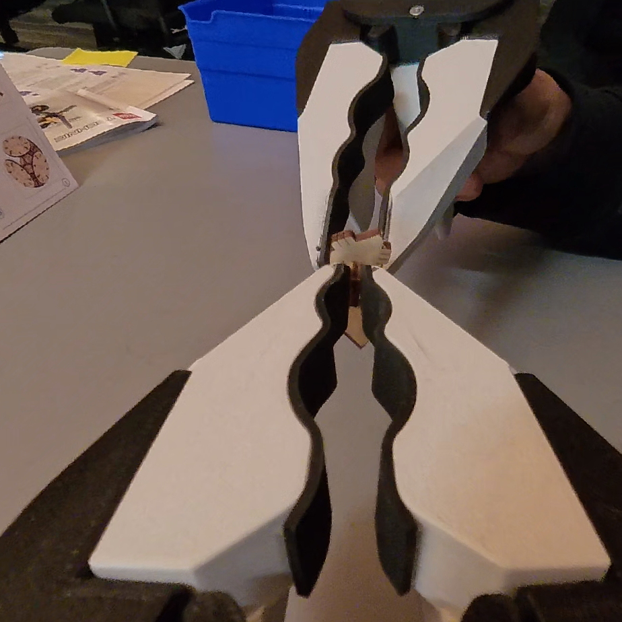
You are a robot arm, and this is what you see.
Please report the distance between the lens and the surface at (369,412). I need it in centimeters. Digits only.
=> 25.2
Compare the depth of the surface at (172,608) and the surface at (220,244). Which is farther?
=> surface at (220,244)
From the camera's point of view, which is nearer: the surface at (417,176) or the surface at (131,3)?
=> surface at (417,176)
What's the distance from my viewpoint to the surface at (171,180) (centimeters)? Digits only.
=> 45.5
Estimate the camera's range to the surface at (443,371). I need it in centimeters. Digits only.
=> 9.3
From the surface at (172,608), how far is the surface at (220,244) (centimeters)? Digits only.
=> 32.4
